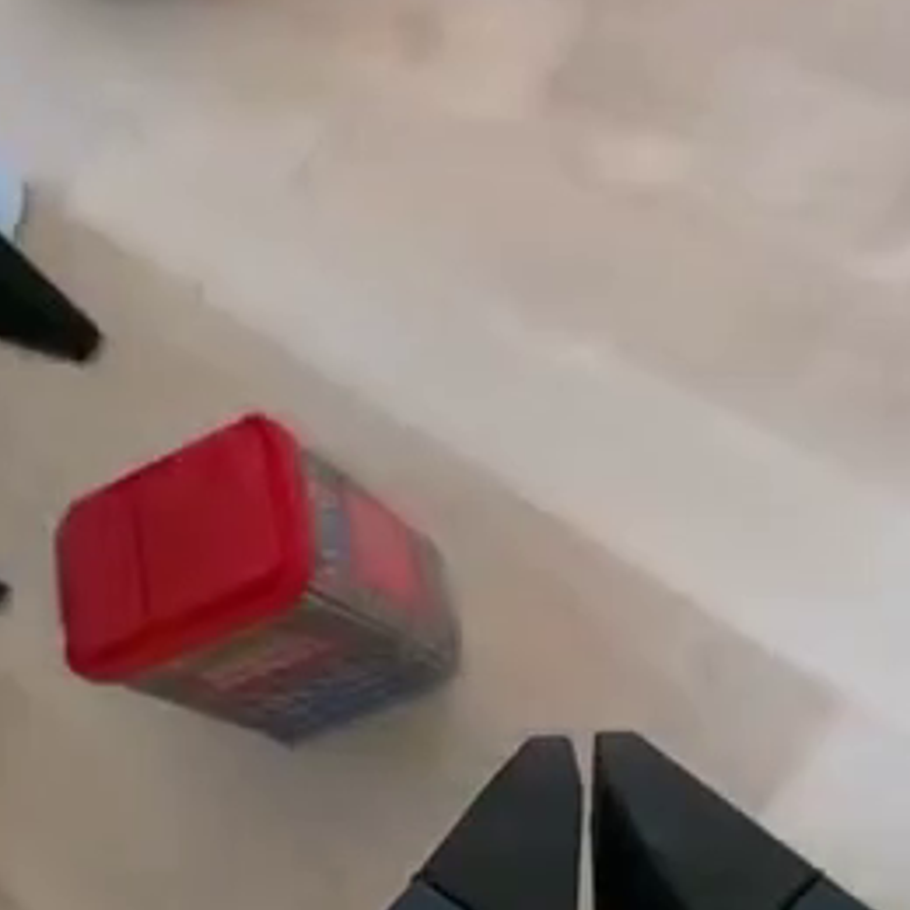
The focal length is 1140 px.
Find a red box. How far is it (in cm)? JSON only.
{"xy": [257, 603], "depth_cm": 24.1}
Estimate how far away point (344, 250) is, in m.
0.368
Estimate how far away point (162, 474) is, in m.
0.256
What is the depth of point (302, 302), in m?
0.368
